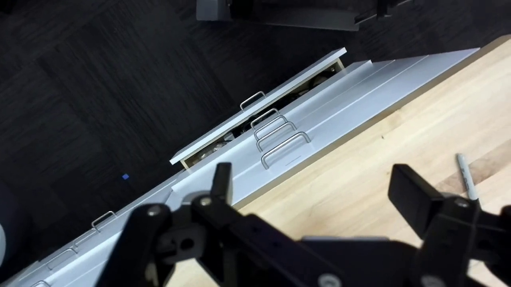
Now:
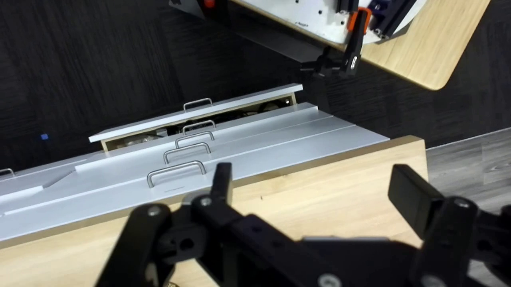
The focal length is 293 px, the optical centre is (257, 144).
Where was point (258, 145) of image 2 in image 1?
[341, 106]
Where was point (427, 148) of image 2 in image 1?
hidden
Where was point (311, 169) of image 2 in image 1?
[421, 95]
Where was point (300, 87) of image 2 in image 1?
[343, 50]
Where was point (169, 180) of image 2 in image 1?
[281, 157]
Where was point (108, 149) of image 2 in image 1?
[188, 166]
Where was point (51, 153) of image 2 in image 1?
[135, 188]
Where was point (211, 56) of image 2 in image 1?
[246, 54]
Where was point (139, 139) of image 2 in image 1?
[210, 149]
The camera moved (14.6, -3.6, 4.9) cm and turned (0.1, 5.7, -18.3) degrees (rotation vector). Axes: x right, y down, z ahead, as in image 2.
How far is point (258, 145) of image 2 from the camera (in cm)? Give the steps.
In image 1: (341, 106)
Lens distortion: small
Without the rotation = (341, 106) rotated by (-0.1, -5.7, 18.3) degrees = (318, 130)
Disparity in x = 318 − 258 = 60 px
Pixels from centre = 318 − 257 = 61 px
Depth = (focal length × move right − pixels from centre × move ahead) ÷ disparity = (293 × 14.6 − 61 × 4.9) ÷ 60 = (4277.8 − 298.9) ÷ 60 = 3978.9 ÷ 60 = 66.3 cm
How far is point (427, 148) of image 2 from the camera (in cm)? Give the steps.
In image 1: hidden, so can't triangulate
Estimated depth ≈ 140.9 cm
